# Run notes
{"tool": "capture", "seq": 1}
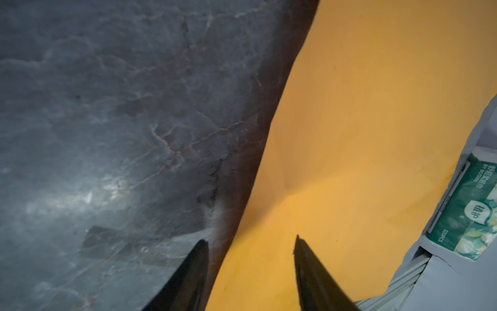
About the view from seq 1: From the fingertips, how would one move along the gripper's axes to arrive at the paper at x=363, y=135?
That's 7.9 centimeters right, 4.2 centimeters up and 5.0 centimeters forward.
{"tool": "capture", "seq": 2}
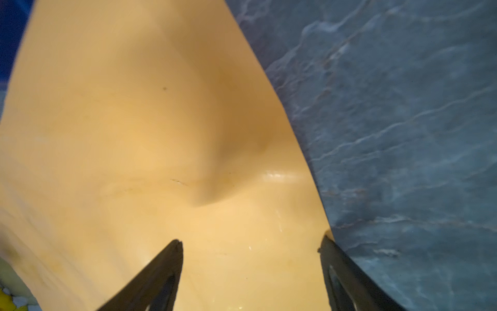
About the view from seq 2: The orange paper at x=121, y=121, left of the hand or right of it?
Pretty sure it's left.
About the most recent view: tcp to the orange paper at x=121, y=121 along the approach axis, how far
The orange paper at x=121, y=121: 3.6 centimeters.
